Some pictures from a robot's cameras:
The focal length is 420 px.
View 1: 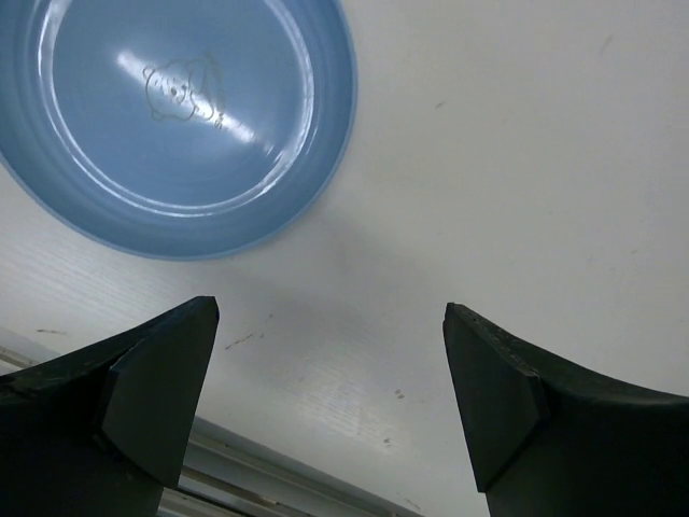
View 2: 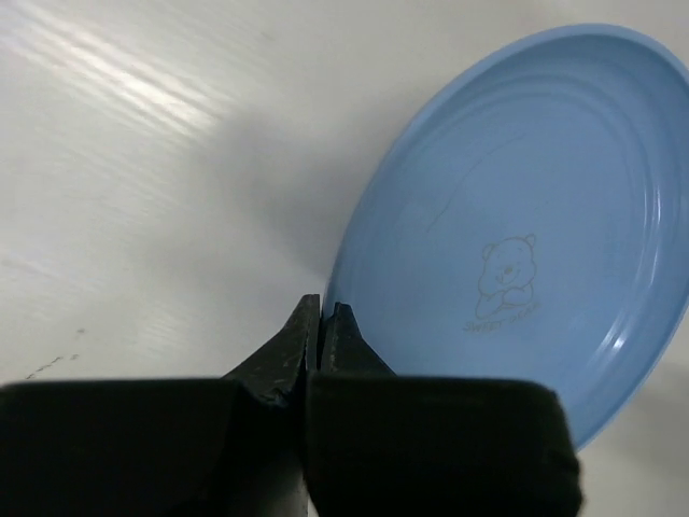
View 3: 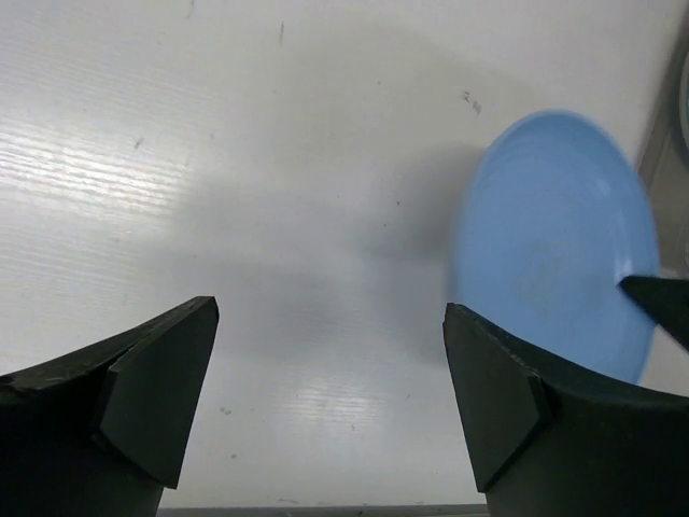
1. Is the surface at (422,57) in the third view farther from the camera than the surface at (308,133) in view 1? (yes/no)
yes
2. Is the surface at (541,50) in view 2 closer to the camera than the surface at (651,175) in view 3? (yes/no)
yes
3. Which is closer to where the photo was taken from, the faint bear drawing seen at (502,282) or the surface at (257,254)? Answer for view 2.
the faint bear drawing seen at (502,282)
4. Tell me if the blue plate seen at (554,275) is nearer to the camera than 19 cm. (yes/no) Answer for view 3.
no
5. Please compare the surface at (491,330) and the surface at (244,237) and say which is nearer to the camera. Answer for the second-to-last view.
the surface at (491,330)
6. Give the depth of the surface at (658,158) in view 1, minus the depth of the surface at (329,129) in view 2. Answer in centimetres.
9.7 cm
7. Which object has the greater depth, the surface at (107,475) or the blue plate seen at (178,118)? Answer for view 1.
the blue plate seen at (178,118)
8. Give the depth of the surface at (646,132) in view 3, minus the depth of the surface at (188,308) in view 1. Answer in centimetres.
31.9 cm
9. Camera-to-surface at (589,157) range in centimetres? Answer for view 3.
27.1 cm
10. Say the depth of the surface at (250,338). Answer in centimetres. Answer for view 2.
24.8 cm
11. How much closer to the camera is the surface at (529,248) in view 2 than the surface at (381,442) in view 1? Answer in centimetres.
14.8 cm
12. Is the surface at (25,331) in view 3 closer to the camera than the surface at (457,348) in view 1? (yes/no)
no
